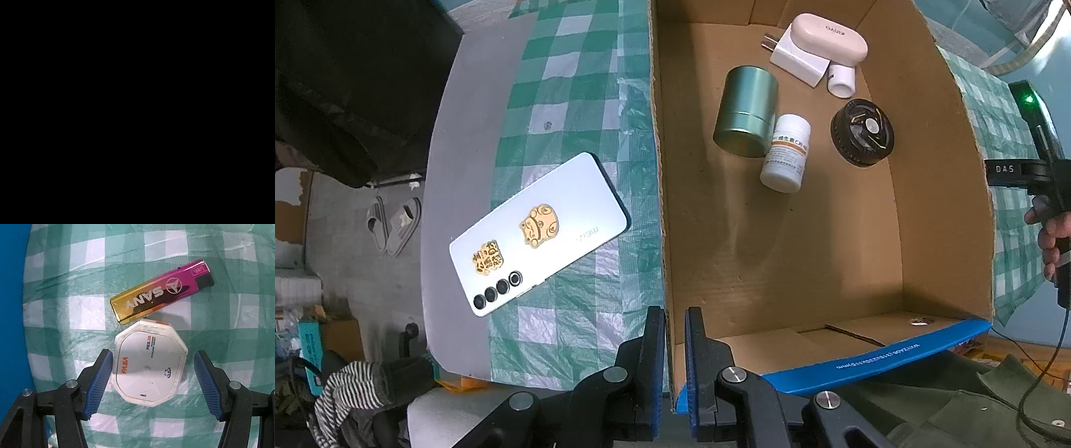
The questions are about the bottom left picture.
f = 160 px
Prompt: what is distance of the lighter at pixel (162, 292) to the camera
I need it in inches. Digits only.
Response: 4.4

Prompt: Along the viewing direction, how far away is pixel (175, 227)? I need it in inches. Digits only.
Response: 4.3

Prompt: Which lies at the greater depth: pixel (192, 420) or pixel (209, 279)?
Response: pixel (192, 420)

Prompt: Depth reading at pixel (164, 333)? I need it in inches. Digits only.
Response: 4.3

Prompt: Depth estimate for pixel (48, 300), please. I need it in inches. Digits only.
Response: 5.5

